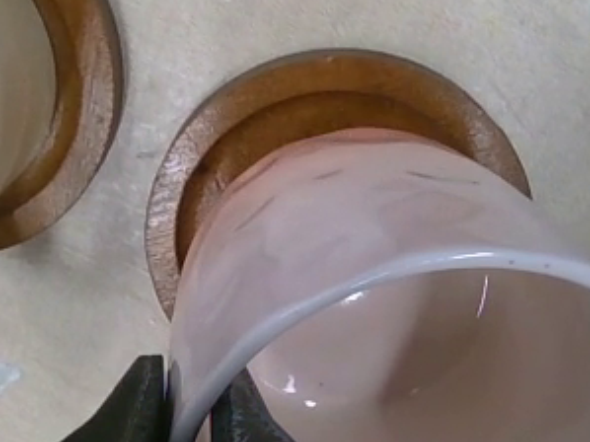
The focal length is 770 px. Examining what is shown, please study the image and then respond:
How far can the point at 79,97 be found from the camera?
0.674 ft

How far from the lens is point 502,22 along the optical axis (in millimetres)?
207

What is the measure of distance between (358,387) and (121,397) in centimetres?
10.3

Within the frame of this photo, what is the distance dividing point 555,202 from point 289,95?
0.084 m

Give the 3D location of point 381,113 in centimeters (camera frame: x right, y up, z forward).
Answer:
(2.3, 2.8, 20.7)

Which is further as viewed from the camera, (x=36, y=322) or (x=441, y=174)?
(x=36, y=322)

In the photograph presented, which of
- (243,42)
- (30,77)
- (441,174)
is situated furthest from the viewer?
(243,42)

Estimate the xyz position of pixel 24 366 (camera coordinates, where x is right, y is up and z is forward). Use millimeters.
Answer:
(-90, -48, 249)

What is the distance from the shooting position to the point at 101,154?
0.211m

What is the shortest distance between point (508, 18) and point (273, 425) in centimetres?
14.3

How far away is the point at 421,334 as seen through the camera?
20.3 centimetres

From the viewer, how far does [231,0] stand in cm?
20.5

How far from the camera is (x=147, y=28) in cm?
20.7

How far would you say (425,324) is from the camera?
0.665 feet

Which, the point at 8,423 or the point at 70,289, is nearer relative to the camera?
the point at 70,289

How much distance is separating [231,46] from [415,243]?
4.46 inches

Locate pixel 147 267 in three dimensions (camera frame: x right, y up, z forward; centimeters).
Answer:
(-4.6, -1.4, 23.4)

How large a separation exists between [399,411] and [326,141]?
7.3 cm

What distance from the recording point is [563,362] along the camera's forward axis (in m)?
0.161

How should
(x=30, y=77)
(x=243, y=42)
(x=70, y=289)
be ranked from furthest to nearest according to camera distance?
1. (x=70, y=289)
2. (x=243, y=42)
3. (x=30, y=77)

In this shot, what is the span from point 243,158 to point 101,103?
41 mm

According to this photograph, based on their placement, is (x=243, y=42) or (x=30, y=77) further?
(x=243, y=42)

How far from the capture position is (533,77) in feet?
0.697
